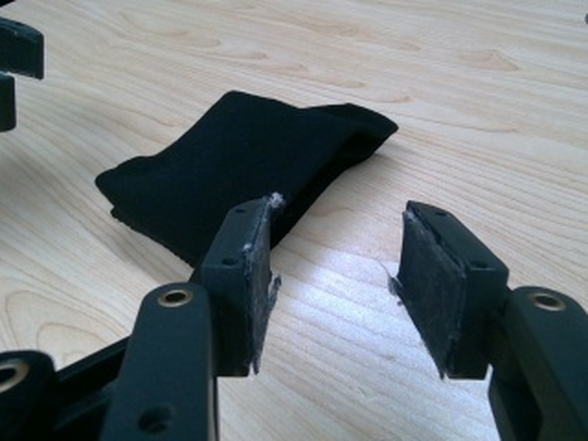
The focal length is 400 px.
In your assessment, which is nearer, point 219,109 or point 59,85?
point 219,109

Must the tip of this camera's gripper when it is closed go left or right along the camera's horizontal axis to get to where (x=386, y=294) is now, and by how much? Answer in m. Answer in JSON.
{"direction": "right", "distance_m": 0.027}

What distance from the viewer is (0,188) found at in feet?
0.80

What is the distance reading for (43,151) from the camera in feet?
0.86

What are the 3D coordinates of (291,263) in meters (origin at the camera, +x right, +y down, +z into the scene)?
(-0.001, 0.020, 0.182)

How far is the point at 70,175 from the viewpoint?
244mm

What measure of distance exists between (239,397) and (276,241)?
0.231 feet

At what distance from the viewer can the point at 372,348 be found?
153 millimetres

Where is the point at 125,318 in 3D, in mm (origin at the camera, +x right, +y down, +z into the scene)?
(-73, 43, 176)

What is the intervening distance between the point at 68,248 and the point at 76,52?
0.23 m

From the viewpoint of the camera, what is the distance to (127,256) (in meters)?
0.20

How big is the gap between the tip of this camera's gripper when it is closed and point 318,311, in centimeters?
6.2

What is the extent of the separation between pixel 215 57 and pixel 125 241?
176 millimetres

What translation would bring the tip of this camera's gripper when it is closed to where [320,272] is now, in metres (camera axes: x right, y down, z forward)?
(0.000, 0.017, 0.065)

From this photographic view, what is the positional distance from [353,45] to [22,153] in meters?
0.24

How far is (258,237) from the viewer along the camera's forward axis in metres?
0.09

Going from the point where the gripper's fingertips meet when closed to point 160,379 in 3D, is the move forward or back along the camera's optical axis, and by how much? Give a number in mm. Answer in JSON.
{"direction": "back", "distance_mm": 59}

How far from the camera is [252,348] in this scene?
79 millimetres

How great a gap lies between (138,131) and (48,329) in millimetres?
137

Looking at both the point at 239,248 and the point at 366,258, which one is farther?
the point at 366,258

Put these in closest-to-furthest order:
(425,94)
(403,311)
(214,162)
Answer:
1. (403,311)
2. (214,162)
3. (425,94)

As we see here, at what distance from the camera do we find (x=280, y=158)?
0.18 metres

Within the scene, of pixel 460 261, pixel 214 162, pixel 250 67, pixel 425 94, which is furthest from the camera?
pixel 250 67

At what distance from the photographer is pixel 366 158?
216mm

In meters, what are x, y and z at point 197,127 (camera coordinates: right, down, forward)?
(-0.050, -0.048, 0.208)

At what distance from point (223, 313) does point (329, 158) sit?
112 millimetres

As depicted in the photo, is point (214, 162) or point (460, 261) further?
point (214, 162)
